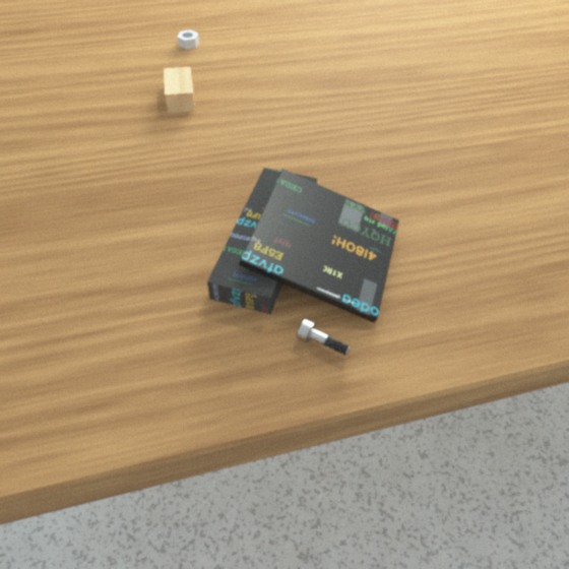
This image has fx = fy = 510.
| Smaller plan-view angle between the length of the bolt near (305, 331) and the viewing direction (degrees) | 62° |
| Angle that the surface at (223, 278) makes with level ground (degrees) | 0° |
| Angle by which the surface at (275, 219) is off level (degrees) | 16° |
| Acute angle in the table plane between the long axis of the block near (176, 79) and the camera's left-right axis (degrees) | 81° |
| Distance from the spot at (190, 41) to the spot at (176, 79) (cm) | 8cm |
